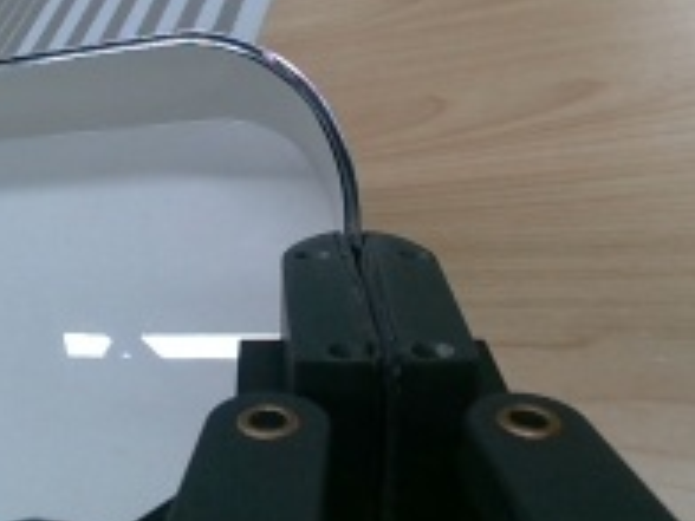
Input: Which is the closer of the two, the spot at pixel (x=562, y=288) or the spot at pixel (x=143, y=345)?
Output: The spot at pixel (x=143, y=345)
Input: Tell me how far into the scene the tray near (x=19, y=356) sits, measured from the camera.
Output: 6.4 inches
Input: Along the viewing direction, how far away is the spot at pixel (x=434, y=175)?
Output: 9.8 inches
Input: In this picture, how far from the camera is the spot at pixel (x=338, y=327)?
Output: 3.3 inches
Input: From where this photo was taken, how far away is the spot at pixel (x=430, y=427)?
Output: 3.1 inches
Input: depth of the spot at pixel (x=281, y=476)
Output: 2.4 inches
